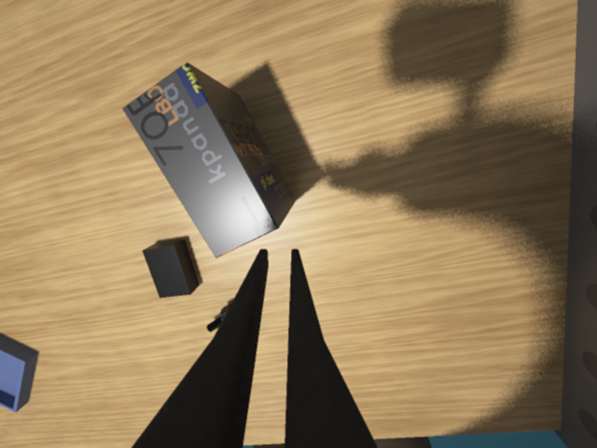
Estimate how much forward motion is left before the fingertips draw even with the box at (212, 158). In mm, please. The gripper's remaining advance to be level with the box at (212, 158) is 34 millimetres.
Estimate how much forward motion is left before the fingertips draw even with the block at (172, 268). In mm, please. The gripper's remaining advance to be level with the block at (172, 268) is 80 millimetres.
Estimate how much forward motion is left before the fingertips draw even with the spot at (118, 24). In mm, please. The gripper's remaining advance to be level with the spot at (118, 24) is 136 millimetres.
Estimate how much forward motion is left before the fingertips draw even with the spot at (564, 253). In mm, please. The gripper's remaining advance to be level with the spot at (564, 253) is 64 millimetres.
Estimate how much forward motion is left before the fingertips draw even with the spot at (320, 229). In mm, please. The gripper's remaining advance to be level with the spot at (320, 229) is 88 millimetres.
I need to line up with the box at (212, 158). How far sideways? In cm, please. The horizontal offset in the image from the tool tip to the box at (212, 158) is 3.4 centimetres left.
